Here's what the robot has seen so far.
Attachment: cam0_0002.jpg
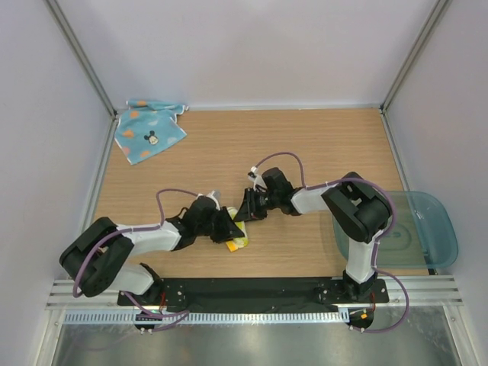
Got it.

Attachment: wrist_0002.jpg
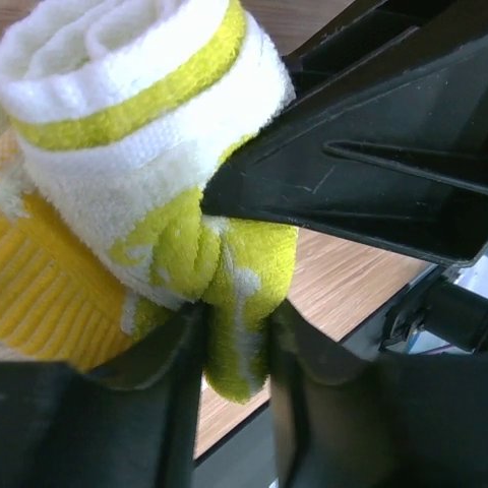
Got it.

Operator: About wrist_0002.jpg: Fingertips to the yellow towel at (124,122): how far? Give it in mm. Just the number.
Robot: 87
